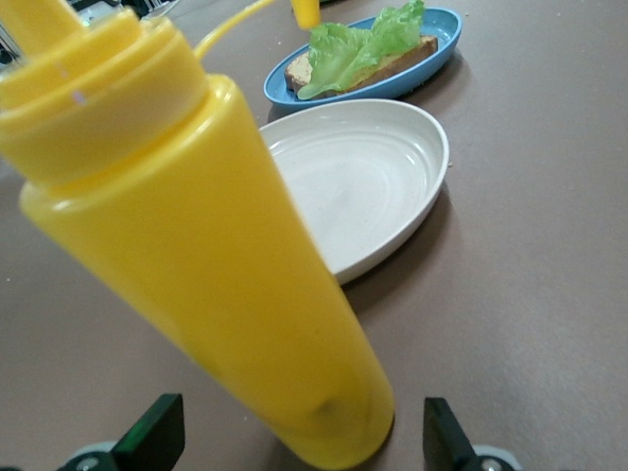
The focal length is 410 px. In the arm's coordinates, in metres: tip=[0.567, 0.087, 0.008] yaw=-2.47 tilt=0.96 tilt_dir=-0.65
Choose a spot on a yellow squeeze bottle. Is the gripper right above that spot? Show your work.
Yellow squeeze bottle: pixel (139, 151)
Spot straight below the gripper: (307, 405)
Offset right in the image ≈ 0.018 m (measured parallel to the ground, though from here the point appears left of the landing spot)
Offset up in the image ≈ -0.013 m (measured parallel to the ground, though from here the point appears above the landing spot)
Image right, in the arm's axes = (cos(yaw), sin(yaw)) = (cos(-2.47), sin(-2.47)) = (-0.783, -0.622)
Image up, in the arm's axes = (-sin(yaw), cos(yaw)) = (0.622, -0.783)
Move = offset right × image right + offset up × image up = 0.018 × (-0.783, -0.622) + (-0.013) × (0.622, -0.783) = (-0.022, -0.001) m
Goal = tip + move = (0.567, 0.087) + (-0.022, -0.001) = (0.545, 0.086) m
Length of the move = √((-0.022)² + (-0.001)²) = 0.022 m
Lined up (within 0.02 m)? 0.022 ≥ 0.02, so no
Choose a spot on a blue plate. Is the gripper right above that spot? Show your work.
Blue plate: pixel (441, 21)
Spot straight below the gripper: (307, 405)
Offset right in the image ≈ 0.130 m
Offset up in the image ≈ 0.382 m
Image right, in the arm's axes = (cos(yaw), sin(yaw)) = (cos(-2.47), sin(-2.47)) = (-0.783, -0.622)
Image up, in the arm's axes = (-sin(yaw), cos(yaw)) = (0.622, -0.783)
Move = offset right × image right + offset up × image up = 0.130 × (-0.783, -0.622) + 0.382 × (0.622, -0.783) = (0.136, -0.380) m
Goal = tip + move = (0.567, 0.087) + (0.136, -0.380) = (0.703, -0.293) m
Length of the move = √(0.136² + (-0.380)²) = 0.404 m
Lined up (within 0.02 m)? 0.404 ≥ 0.02, so no
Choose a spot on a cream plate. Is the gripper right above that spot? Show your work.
Cream plate: pixel (361, 163)
Spot straight below the gripper: (307, 405)
Offset right in the image ≈ 0.031 m
Offset up in the image ≈ 0.177 m
Image right, in the arm's axes = (cos(yaw), sin(yaw)) = (cos(-2.47), sin(-2.47)) = (-0.783, -0.622)
Image up, in the arm's axes = (-sin(yaw), cos(yaw)) = (0.622, -0.783)
Move = offset right × image right + offset up × image up = 0.031 × (-0.783, -0.622) + 0.177 × (0.622, -0.783) = (0.086, -0.158) m
Goal = tip + move = (0.567, 0.087) + (0.086, -0.158) = (0.653, -0.071) m
Length of the move = √(0.086² + (-0.158)²) = 0.180 m
Lined up (within 0.02 m)? 0.180 ≥ 0.02, so no
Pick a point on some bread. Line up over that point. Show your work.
Bread: pixel (297, 73)
Spot straight below the gripper: (307, 405)
Offset right in the image ≈ -0.021 m
Offset up in the image ≈ 0.351 m
Image right, in the arm's axes = (cos(yaw), sin(yaw)) = (cos(-2.47), sin(-2.47)) = (-0.783, -0.622)
Image up, in the arm's axes = (-sin(yaw), cos(yaw)) = (0.622, -0.783)
Move = offset right × image right + offset up × image up = -0.021 × (-0.783, -0.622) + 0.351 × (0.622, -0.783) = (0.235, -0.262) m
Goal = tip + move = (0.567, 0.087) + (0.235, -0.262) = (0.802, -0.175) m
Length of the move = √(0.235² + (-0.262)²) = 0.352 m
Lined up before the move (within 0.02 m)? 0.352 ≥ 0.02, so no
